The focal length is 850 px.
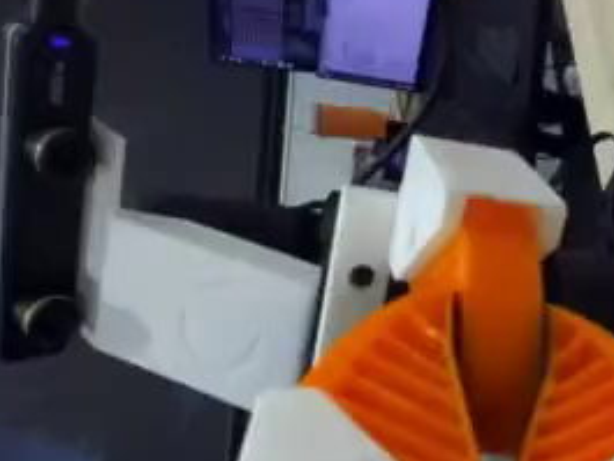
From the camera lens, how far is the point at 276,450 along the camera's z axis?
12.2 centimetres

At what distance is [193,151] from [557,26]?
1857 millimetres

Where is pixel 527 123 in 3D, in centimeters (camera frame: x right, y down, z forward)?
(19.2, -9.4, 72.8)

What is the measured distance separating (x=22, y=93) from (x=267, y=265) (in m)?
0.100

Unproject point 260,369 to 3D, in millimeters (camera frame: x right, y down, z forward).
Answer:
(-16, 50, 308)

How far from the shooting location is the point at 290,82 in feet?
8.429

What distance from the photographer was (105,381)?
2.164 meters

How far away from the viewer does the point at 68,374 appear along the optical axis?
7.092ft

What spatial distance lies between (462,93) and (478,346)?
0.834 m

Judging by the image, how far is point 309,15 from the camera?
193.8 cm

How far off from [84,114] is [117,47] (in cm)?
239.0

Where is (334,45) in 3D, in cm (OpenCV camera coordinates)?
(6.5, -40.6, 189.8)

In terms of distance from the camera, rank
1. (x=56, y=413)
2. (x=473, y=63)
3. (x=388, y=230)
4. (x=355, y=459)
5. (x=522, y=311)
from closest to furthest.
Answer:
(x=355, y=459) → (x=522, y=311) → (x=388, y=230) → (x=473, y=63) → (x=56, y=413)

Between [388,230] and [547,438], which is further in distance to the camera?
[388,230]

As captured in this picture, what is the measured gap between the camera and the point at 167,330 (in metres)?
0.320

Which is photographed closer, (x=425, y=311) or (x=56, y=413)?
(x=425, y=311)

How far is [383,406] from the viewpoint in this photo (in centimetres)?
13.1

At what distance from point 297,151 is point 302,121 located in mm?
103

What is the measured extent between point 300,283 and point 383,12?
1.592 m

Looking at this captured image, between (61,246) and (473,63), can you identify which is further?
(473,63)

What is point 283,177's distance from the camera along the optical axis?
2429mm

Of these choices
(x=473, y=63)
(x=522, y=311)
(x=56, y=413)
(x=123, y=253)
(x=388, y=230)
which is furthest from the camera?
(x=56, y=413)

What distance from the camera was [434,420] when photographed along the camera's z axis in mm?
127
